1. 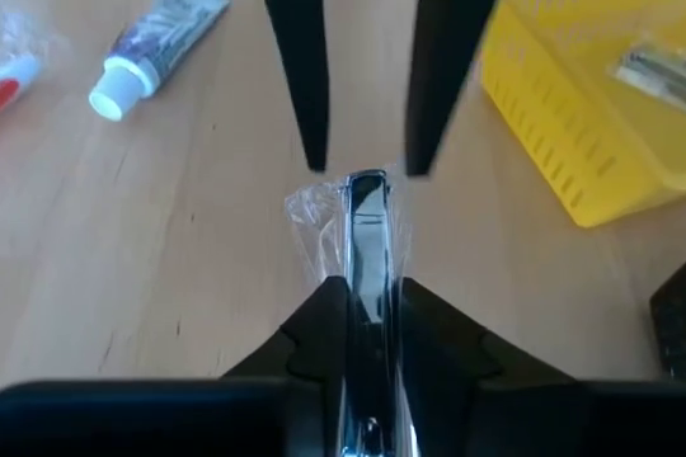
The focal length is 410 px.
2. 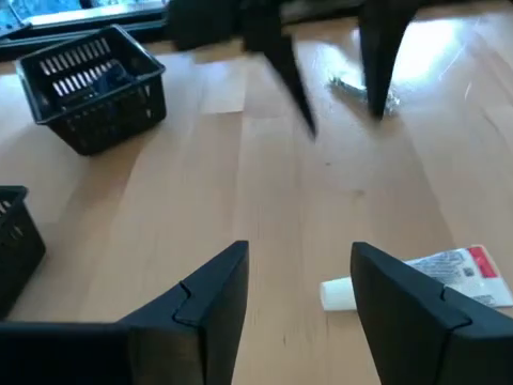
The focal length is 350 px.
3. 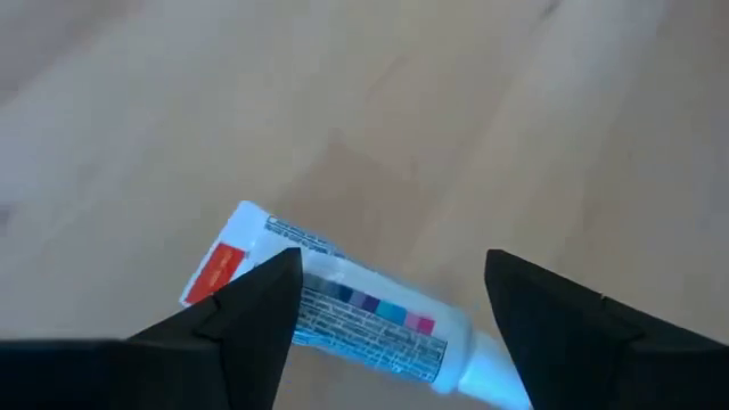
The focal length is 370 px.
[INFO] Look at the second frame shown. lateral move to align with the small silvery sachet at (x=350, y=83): Right by 0.07 m.
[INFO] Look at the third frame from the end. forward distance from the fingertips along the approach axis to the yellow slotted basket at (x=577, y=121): 0.06 m.
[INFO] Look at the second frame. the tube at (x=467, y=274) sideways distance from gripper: Right by 0.10 m.
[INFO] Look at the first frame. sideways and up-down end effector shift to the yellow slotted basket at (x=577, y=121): Right by 0.08 m, then up by 0.04 m.
